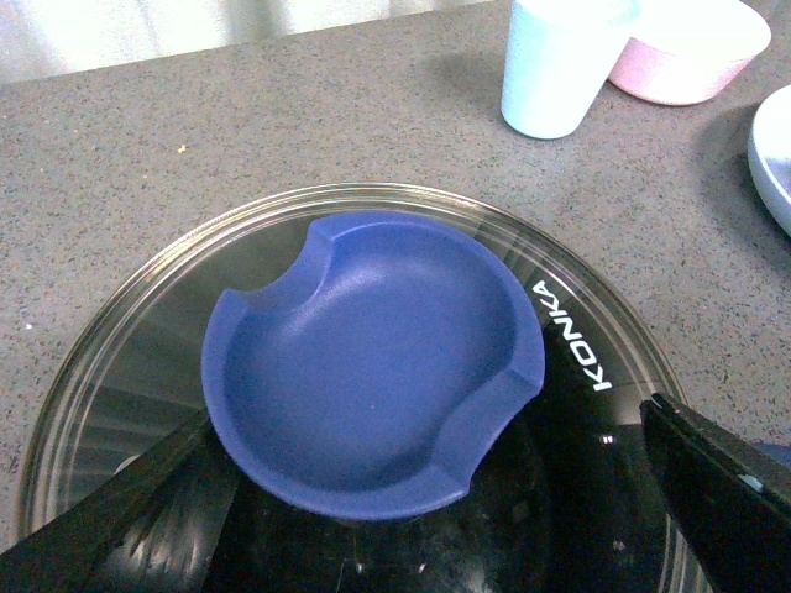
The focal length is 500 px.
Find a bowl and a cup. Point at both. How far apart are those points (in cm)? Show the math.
Bowl: at (363, 377), depth ≈ 9.1 cm
Cup: at (566, 43), depth ≈ 27.6 cm
Difference in the image plane ≈ 19.1 cm
Depth difference = 27.6 - 9.1 = 18.5 cm
Straight-line distance = √(difference in the image plane² + depth difference²) = √(19.1² + 18.5²) = 26.6 cm
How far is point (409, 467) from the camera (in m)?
0.08
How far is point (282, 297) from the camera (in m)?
0.10
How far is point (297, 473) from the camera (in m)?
0.08
